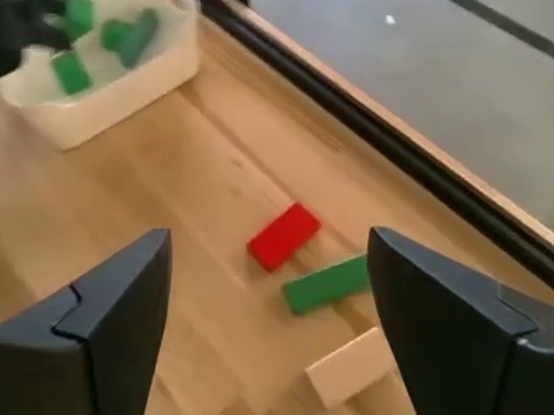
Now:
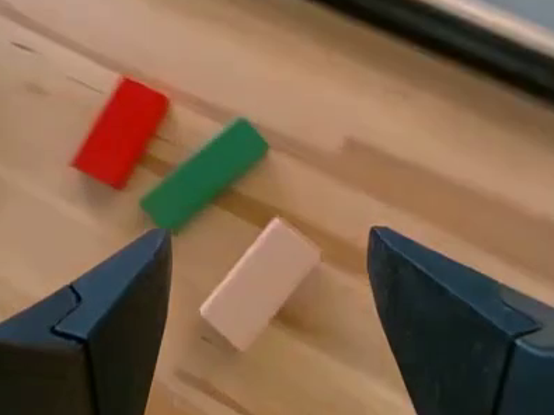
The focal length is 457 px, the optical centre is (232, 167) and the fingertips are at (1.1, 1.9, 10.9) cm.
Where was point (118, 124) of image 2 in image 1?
[284, 230]
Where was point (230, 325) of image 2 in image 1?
[325, 387]
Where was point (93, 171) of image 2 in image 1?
[256, 255]
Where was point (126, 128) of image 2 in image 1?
[287, 235]
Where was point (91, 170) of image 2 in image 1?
[256, 254]
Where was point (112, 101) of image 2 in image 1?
[283, 215]
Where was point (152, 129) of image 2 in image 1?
[303, 241]
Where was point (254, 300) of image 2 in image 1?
[346, 376]
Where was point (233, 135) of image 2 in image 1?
[358, 263]
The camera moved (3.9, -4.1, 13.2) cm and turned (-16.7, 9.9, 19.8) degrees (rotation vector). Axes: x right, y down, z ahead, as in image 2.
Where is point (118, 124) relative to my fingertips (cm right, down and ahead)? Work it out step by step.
Same point in image 1: (284, 230)
Lens distortion: small
Without the rotation = (284, 230) rotated by (16.7, -9.9, -19.8) degrees = (201, 90)
Parallax in x = 201 - 118 = 83 px
Pixels from centre = 201 - 232 = -31 px
Depth = (focal length × move right - pixels from centre × move ahead) / parallax = (457 × 3.9 - (-31) × 13.2) / 83 = (1782.3 - (-409.2)) / 83 = 2191.5 / 83 = 26.4 cm
Right of the camera = (x - centre x) × depth / focal length = (118 - 232) × 26.4 / 457 = -6.6 cm
Down from the camera = (y - centre y) × depth / focal length = (124 - 167) × 26.4 / 457 = -2.5 cm
From the fingertips = (right, down, depth) - fingertips = (-6.6, -2.5, 26.4) - (1.1, 1.9, 10.9) = (-7.7, -4.4, 15.5) cm
If I closed now, would that point be between the fingertips? no
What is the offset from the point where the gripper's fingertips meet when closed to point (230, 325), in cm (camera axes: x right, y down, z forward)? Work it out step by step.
Same point in image 1: (325, 387)
Lens distortion: small
Without the rotation = (325, 387) rotated by (16.7, -9.9, -19.8) degrees = (282, 212)
Parallax in y = 212 - 325 = -113 px
Pixels from centre = 212 - 167 = 45 px
Depth = (focal length × move down - pixels from centre × move ahead) / parallax = (457 × (-4.1) - 45 × 13.2) / (-113) = (-1873.7 - 594) / (-113) = -2467.7 / (-113) = 21.8 cm
Right of the camera = (x - centre x) × depth / focal length = (230 - 232) × 21.8 / 457 = -0.1 cm
Down from the camera = (y - centre y) × depth / focal length = (325 - 167) × 21.8 / 457 = 7.5 cm
From the fingertips = (right, down, depth) - fingertips = (-0.1, 7.5, 21.8) - (1.1, 1.9, 10.9) = (-1.2, 5.6, 10.9) cm
If I closed now, would that point be between the fingertips? no
